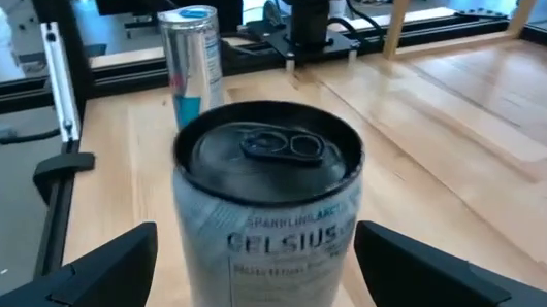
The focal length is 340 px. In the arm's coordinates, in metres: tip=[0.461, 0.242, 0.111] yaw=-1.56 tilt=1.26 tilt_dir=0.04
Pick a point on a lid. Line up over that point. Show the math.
Lid: at (268, 152)
Spot straight below the gripper: (260, 233)
Error right in the image ≈ 0.003 m
Error up in the image ≈ 0.000 m
Image right, in the arm's axes = (cos(yaw), sin(yaw)) = (cos(-1.56), sin(-1.56)) = (0.011, -1.000)
Image up, in the arm's axes = (-sin(yaw), cos(yaw)) = (1.000, 0.011)
Move = error right × image right + error up × image up = 0.003 × (0.011, -1.000) + 0.000 × (1.000, 0.011) = (0.000, -0.003) m
New position = tip + move = (0.461, 0.242) + (0.000, -0.003) = (0.461, 0.239) m
Length of the move = √(0.000² + (-0.003)²) = 0.003 m
Lined up to begin with (within 0.02 m)? 0.003 < 0.02, so yes
